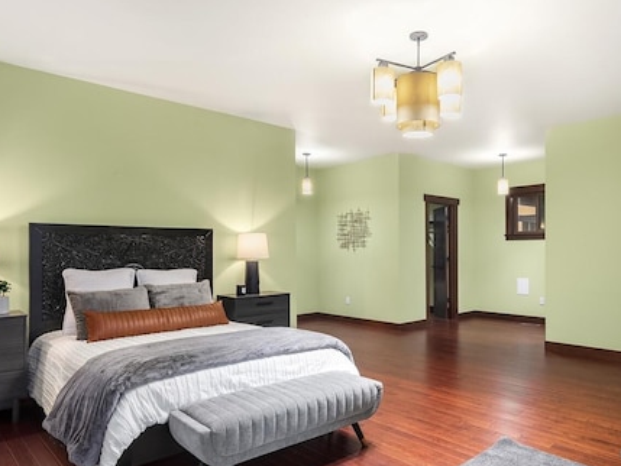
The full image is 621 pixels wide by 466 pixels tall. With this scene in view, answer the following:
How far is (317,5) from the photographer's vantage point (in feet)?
9.24

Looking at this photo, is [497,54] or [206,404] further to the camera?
[497,54]

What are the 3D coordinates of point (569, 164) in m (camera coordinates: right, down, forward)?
(3.06, -0.81, 5.34)

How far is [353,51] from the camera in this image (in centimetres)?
342

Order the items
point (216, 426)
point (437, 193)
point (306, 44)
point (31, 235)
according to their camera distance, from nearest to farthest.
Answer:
point (216, 426) < point (306, 44) < point (31, 235) < point (437, 193)

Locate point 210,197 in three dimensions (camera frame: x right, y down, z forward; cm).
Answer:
(-101, -36, 500)

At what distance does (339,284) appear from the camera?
7.96 metres

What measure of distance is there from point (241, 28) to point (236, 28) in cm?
3

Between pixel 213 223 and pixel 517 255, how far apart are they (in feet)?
16.7

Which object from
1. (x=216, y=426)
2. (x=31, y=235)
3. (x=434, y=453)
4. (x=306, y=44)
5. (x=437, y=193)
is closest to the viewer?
(x=216, y=426)

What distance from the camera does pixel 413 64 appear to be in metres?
3.56

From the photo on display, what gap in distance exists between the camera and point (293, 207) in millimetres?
5701

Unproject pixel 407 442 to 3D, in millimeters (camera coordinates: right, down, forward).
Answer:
(621, 1332, 2899)

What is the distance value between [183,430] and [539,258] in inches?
257

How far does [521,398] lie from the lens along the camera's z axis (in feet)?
11.9

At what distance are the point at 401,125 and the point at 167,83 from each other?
7.44ft

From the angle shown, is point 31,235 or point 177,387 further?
point 31,235

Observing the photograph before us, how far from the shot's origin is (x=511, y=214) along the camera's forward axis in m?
7.59

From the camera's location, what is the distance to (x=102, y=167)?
436 cm

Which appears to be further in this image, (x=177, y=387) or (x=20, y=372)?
(x=20, y=372)

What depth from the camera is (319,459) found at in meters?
2.73

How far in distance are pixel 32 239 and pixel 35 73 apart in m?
1.33

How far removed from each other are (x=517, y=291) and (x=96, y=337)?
6410 millimetres
